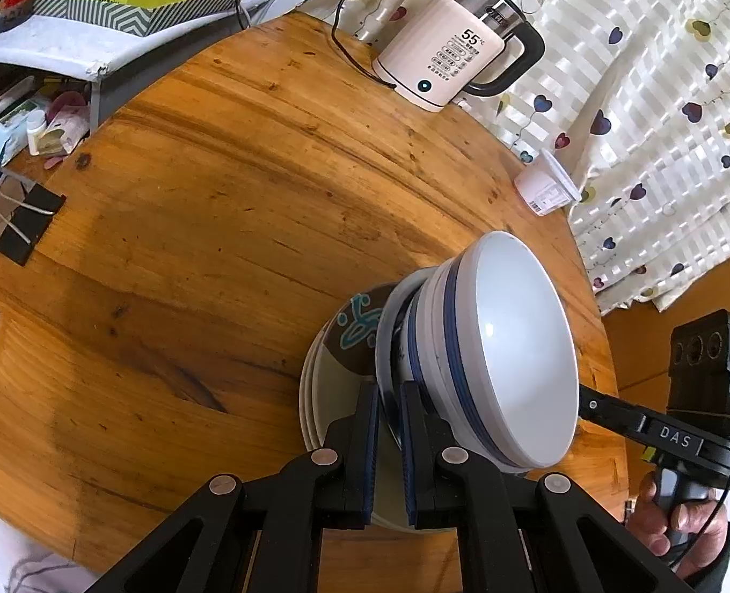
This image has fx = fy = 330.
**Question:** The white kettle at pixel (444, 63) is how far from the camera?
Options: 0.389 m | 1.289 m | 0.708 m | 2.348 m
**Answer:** 0.389 m

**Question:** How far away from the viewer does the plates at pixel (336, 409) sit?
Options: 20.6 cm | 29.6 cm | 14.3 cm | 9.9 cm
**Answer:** 14.3 cm

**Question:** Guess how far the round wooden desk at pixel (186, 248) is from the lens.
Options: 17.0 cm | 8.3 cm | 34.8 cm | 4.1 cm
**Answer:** 17.0 cm

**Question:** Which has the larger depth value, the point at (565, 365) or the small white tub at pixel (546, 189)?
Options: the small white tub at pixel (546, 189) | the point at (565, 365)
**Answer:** the small white tub at pixel (546, 189)

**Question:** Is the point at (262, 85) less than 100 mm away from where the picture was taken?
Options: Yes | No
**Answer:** No

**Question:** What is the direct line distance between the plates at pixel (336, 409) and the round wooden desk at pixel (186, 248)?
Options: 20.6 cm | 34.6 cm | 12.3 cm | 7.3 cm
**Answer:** 12.3 cm

